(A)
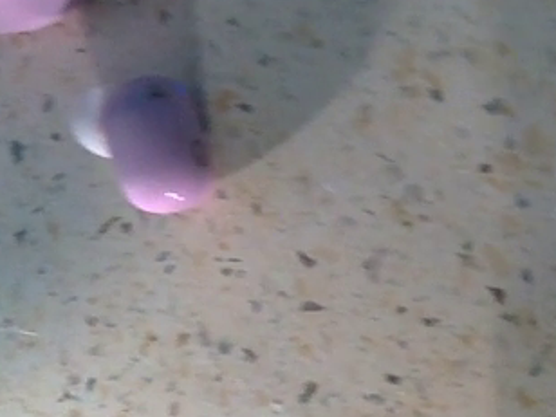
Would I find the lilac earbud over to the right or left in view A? left
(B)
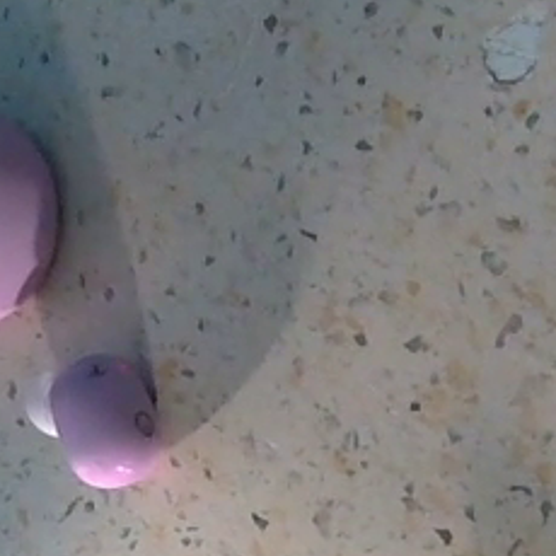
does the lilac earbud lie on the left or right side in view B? left
